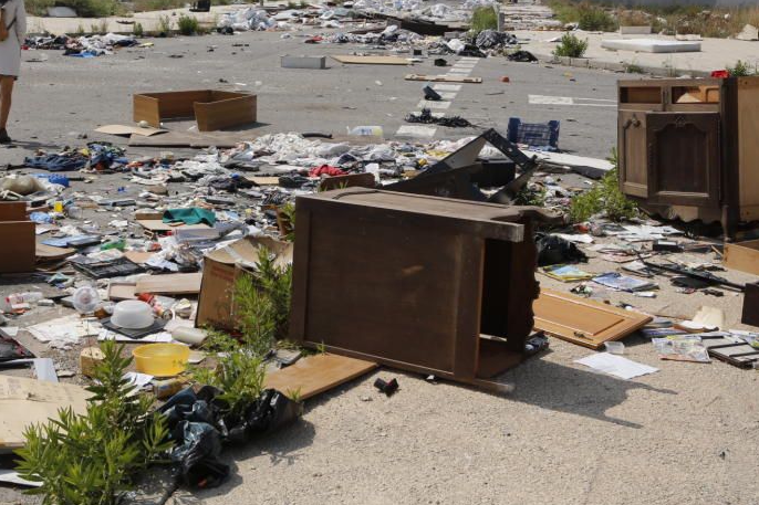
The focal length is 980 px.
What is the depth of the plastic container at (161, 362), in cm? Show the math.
Edges: (132, 360), (189, 360)
Real size ≈ 27.7 cm
Size in the image = 189 - 132 = 57 px
Depth = focal length * real size / size in the image = 980 * 27.7 / 57 = 476.2 cm
